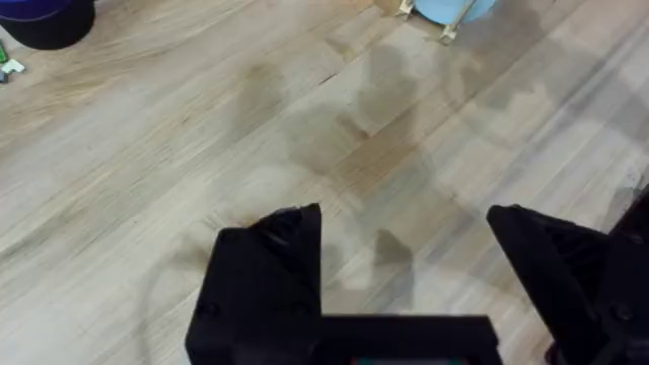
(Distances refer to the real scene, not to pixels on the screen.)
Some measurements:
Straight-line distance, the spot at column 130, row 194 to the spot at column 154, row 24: 8 in.
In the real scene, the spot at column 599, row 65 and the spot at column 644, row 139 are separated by 5 in, point to point.
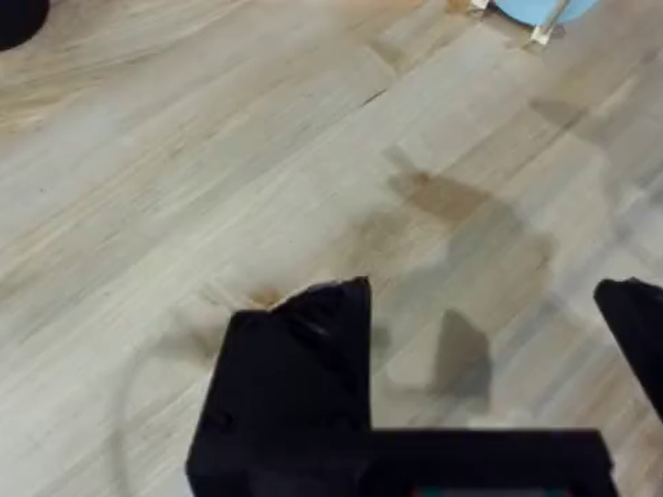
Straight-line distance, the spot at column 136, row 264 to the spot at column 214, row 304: 3 in.
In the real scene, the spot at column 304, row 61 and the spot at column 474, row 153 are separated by 7 in, point to point.
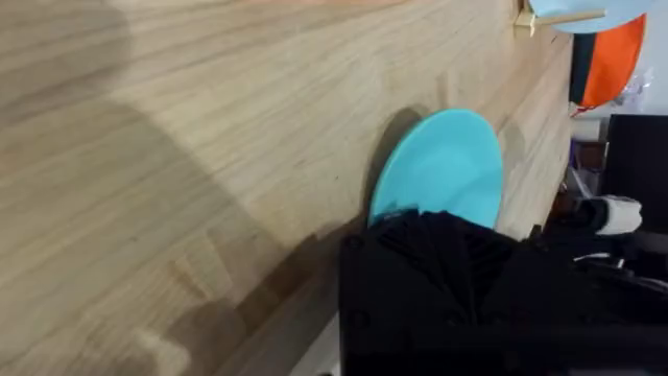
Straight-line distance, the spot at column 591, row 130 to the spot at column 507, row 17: 82 in.
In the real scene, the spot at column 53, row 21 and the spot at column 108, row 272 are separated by 2 in, point to point.
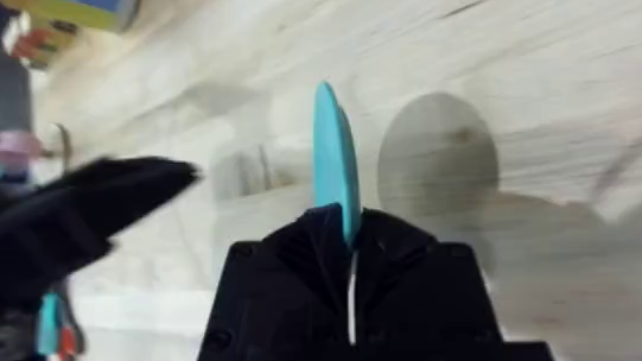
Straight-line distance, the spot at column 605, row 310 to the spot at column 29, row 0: 25 in.
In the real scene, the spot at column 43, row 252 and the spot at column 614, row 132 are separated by 12 in, point to point.
